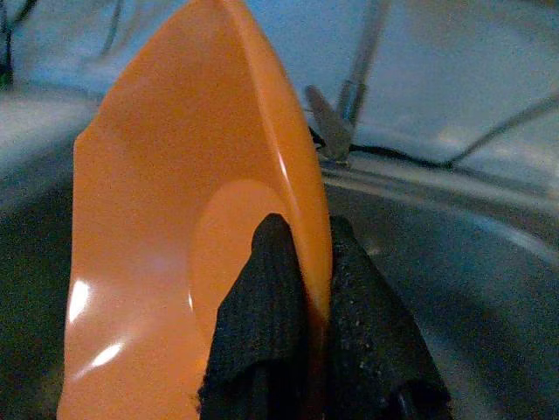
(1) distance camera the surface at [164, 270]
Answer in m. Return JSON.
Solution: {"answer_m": 0.202}
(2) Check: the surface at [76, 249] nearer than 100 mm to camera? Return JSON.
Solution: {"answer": false}
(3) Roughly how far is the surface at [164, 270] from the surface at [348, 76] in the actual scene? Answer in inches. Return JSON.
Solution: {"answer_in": 11.9}
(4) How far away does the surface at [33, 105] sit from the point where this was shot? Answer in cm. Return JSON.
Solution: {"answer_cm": 37.7}
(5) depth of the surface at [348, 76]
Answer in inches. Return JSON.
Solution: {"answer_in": 15.5}
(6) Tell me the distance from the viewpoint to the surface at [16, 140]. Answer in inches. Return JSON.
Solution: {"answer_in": 12.0}
